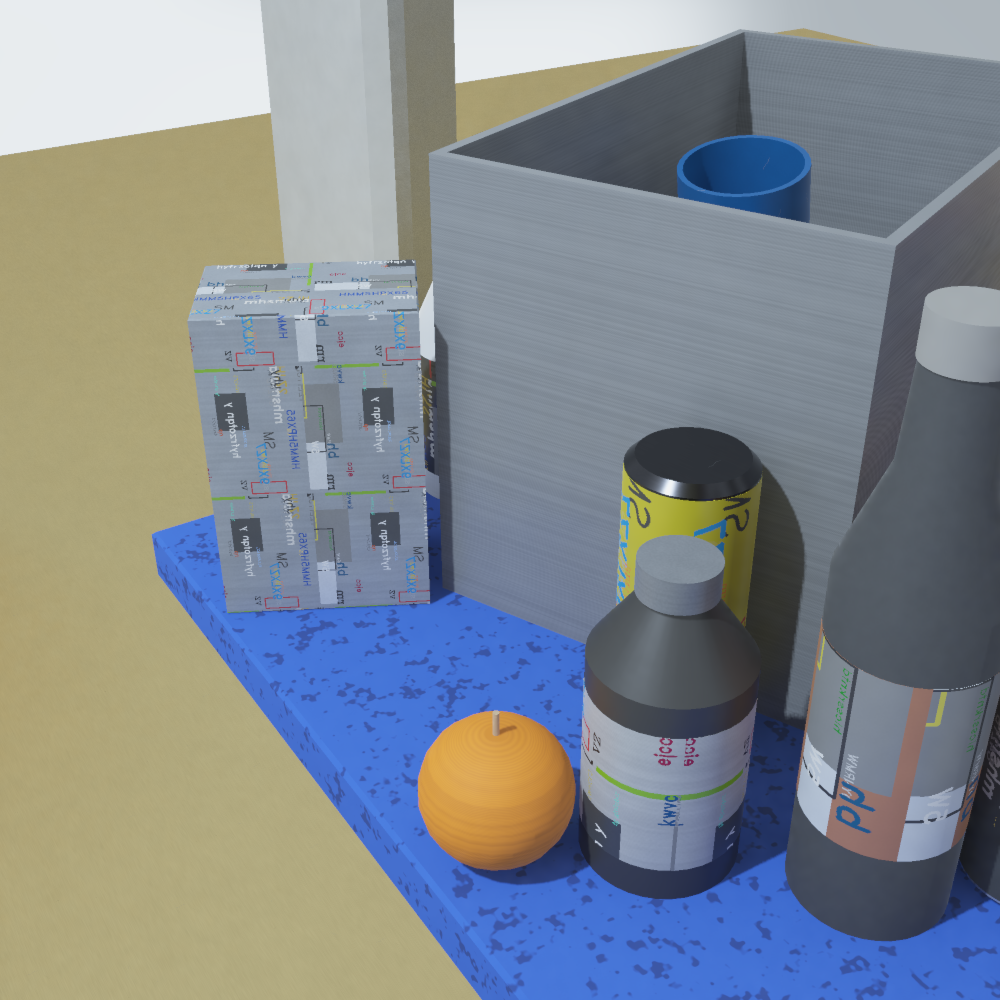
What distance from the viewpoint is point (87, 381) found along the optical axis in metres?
3.021

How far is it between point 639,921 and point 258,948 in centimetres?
127.3

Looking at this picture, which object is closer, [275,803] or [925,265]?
[925,265]

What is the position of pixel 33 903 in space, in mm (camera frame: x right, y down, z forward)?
(-605, 523, 1693)

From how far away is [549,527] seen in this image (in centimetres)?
59.8

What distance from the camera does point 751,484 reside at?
486mm

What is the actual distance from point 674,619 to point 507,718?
0.283ft

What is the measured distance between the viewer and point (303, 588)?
63.4 centimetres

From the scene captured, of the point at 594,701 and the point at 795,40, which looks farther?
the point at 795,40

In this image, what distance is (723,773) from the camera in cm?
45.8

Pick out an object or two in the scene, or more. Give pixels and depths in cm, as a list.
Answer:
- bottle [909,649]: 40.3 cm

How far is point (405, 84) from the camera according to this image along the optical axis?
9.790 ft

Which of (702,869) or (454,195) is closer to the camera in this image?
(702,869)

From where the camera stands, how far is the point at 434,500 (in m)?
0.731

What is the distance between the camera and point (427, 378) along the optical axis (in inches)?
27.46

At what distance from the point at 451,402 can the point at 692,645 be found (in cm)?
20.5

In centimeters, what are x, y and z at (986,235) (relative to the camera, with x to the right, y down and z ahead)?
(20.6, -11.2, 55.3)

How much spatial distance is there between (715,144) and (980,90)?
143mm
